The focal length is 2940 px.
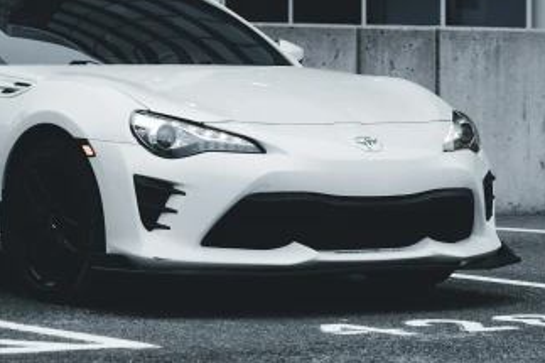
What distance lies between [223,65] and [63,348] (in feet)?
11.0

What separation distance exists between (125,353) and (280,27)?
993cm

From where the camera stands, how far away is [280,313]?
1183 centimetres

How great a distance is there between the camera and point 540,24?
93.9ft

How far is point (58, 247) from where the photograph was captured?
1182 centimetres

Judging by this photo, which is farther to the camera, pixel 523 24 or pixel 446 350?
pixel 523 24

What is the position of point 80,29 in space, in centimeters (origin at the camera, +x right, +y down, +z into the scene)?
(-86, -68, 1314)

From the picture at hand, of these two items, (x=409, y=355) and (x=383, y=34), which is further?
(x=383, y=34)

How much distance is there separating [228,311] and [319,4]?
20.4 m

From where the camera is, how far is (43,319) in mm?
11298

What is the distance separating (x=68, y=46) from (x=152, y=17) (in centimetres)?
74

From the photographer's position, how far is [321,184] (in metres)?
11.4

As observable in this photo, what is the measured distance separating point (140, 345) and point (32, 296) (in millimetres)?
1926

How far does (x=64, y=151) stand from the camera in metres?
11.7

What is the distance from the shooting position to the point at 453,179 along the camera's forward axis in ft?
38.9

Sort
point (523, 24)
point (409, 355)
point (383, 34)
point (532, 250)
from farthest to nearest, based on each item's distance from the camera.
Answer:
1. point (523, 24)
2. point (383, 34)
3. point (532, 250)
4. point (409, 355)

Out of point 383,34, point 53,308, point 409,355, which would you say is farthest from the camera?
point 383,34

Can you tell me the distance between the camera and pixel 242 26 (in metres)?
14.0

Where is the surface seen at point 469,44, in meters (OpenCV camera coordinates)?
(1.40, -0.97, 20.93)

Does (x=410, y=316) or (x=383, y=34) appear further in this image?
(x=383, y=34)

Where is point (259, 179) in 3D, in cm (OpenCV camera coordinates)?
(-5, -1, 1126)

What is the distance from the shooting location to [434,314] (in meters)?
11.9

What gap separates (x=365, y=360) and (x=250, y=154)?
1733 mm
